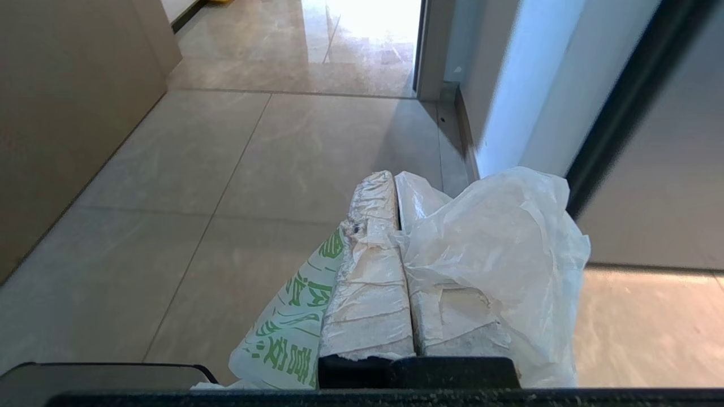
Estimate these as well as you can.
Distance of point (x=173, y=138) from the lens in millimeters? Format: JSON
Answer:
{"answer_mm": 1206}
camera to point (x=97, y=159) distance pls
In millimeters, please. Format: JSON
Answer:
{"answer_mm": 1081}
please estimate depth for point (x=225, y=375)
In millimeters, please. Format: JSON
Answer:
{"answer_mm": 703}
How much greater is the camera distance to point (x=630, y=283) than to point (x=663, y=82) in millimeters? Format: JSON
Answer:
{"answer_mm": 307}
Point (x=353, y=94) further away than point (x=315, y=172)? Format: JSON
Answer:
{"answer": true}
